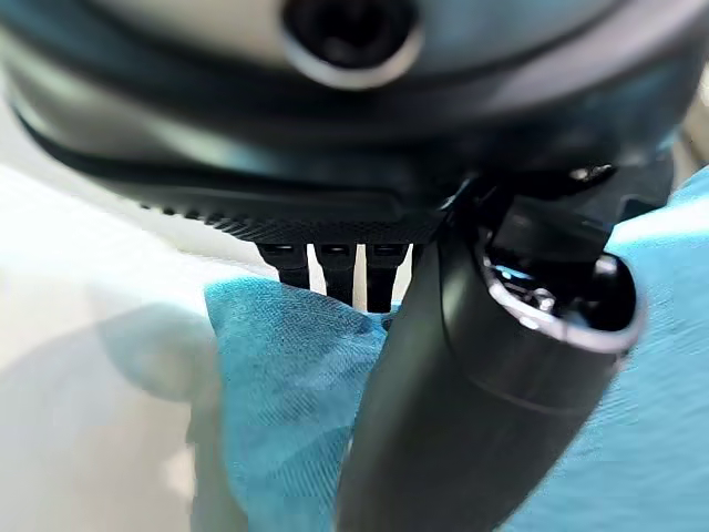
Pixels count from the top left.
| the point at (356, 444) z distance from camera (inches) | 3 |
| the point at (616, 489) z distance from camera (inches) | 5 |
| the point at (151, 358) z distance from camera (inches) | 6 |
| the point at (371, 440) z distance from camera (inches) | 3 |
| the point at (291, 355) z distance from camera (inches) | 5 |
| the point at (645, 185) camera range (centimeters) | 6 |
